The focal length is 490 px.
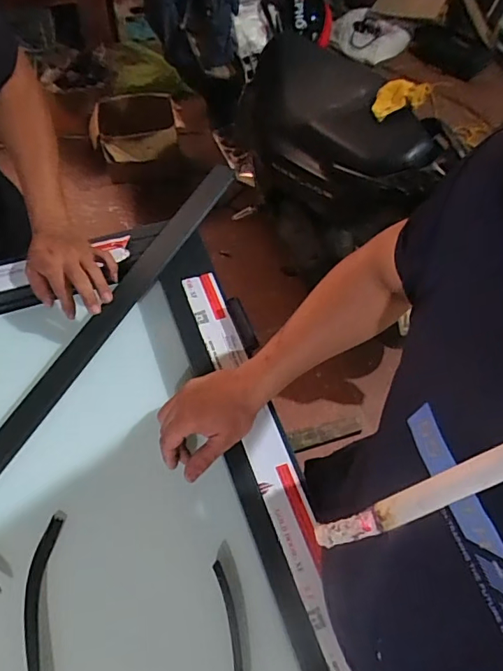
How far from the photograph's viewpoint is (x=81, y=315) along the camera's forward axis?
77.1cm

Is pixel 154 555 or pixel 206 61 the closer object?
pixel 154 555

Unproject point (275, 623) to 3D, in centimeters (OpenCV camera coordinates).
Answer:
(2.9, 34.2, 58.0)

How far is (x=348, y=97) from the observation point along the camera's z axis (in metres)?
1.250

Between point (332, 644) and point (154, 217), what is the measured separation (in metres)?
1.991

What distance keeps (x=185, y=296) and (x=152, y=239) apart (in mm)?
135

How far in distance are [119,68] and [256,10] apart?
35.45 inches

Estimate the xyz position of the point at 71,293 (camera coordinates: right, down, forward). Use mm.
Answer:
(-277, -65, 753)

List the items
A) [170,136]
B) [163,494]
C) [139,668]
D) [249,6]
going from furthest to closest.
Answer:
1. [170,136]
2. [249,6]
3. [163,494]
4. [139,668]

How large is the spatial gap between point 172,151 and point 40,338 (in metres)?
1.515

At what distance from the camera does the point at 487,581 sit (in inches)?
10.84

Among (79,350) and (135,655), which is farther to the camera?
(79,350)

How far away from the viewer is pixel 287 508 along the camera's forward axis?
0.598 m

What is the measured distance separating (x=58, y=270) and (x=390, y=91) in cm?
90.1

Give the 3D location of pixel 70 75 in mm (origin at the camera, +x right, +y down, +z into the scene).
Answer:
(-797, -1146, 2154)

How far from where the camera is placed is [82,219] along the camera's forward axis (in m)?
2.038

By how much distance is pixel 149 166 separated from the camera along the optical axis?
2065mm

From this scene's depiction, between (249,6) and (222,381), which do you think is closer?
(222,381)

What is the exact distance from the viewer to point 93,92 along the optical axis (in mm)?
2204

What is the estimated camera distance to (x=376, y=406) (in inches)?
66.41

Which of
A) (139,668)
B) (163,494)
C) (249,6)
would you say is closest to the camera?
(139,668)

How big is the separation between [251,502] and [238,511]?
0.023 meters

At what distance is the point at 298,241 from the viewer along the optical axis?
1530mm
